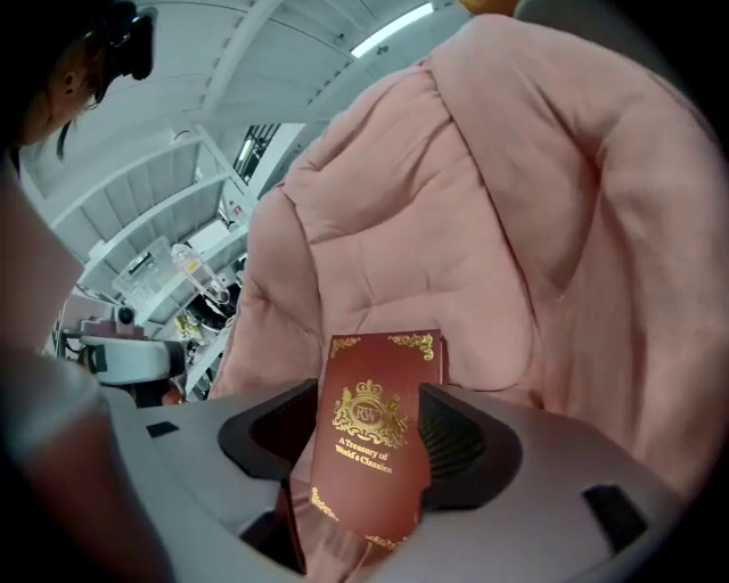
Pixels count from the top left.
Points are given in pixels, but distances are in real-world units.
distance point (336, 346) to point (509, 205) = 28.4 cm
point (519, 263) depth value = 14.3 cm
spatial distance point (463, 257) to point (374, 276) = 14.7 cm
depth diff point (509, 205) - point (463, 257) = -6.2 cm
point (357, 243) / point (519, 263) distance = 25.2 cm
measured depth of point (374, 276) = 29.4 cm
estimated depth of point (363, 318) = 31.9 cm
